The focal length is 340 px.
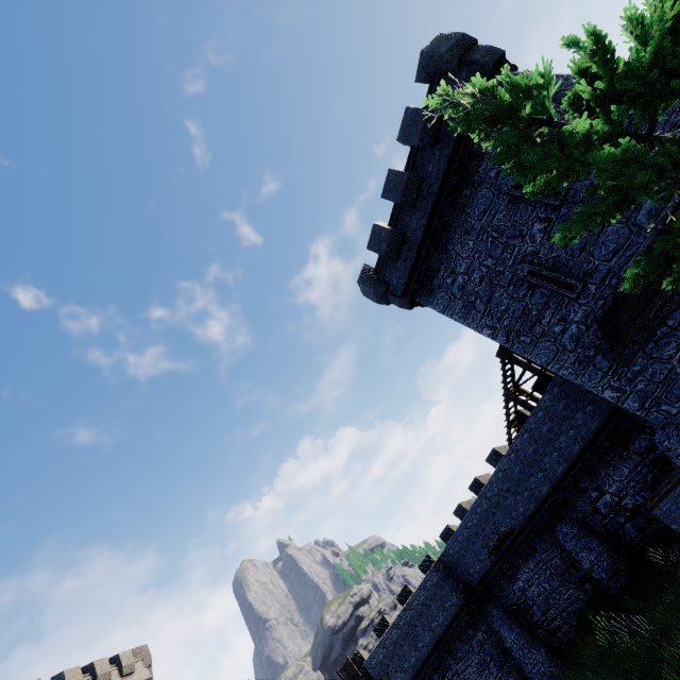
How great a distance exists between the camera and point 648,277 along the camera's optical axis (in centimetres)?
554

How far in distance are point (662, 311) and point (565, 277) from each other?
3.01m

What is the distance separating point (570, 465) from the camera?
659 inches

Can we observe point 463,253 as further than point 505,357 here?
No

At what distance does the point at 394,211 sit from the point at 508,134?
11.6m

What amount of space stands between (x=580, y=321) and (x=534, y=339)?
1.72m

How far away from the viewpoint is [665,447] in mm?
11656

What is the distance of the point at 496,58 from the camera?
12891 mm

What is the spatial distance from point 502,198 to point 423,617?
83.4ft

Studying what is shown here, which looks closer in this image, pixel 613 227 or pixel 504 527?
pixel 613 227

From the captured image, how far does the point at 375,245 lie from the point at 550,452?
13.8 metres

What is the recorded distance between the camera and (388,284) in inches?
704

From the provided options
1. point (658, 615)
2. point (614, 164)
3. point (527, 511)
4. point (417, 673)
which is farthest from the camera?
point (417, 673)

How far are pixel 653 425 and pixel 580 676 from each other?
11010 mm

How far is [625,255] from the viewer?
38.1ft

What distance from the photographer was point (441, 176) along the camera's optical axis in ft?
49.0

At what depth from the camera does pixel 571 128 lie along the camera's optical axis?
5.48m

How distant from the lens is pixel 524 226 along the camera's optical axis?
13.6 meters

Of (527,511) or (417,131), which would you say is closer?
(417,131)

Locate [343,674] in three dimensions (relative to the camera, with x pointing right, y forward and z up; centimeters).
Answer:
(25, 2252, -2213)

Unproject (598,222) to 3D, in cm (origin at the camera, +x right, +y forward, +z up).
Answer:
(449, 591, 204)

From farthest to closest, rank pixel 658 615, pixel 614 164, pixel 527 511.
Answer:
pixel 527 511, pixel 658 615, pixel 614 164

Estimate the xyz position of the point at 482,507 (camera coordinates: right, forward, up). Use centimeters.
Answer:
(859, 2044, -1006)
